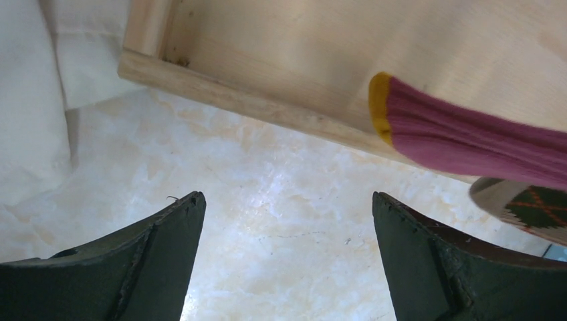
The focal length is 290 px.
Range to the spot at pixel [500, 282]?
~5.8 cm
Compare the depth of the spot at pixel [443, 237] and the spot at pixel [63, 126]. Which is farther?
The spot at pixel [63, 126]
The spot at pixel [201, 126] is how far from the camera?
~22.6 cm
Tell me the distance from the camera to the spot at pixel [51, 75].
~16.5 cm
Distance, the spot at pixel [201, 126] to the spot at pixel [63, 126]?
~8.7 cm
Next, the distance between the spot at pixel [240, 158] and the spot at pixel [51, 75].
~13.4 cm
